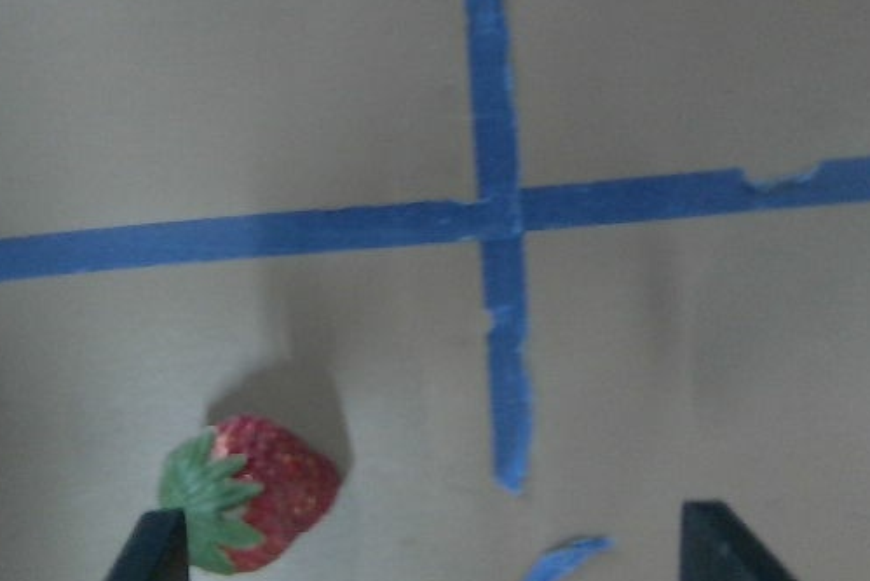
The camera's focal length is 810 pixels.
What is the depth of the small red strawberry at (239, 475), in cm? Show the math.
True span: about 2.9 cm
Edges: (211, 427), (283, 550)
Span in the image = sqrt((283 - 211)^2 + (550 - 427)^2) = 143 px
Depth = focal length * true span / span in the image = 810 * 2.9 / 143 = 16.4 cm
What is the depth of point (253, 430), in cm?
16.9
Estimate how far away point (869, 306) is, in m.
0.18
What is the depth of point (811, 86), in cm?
17.7
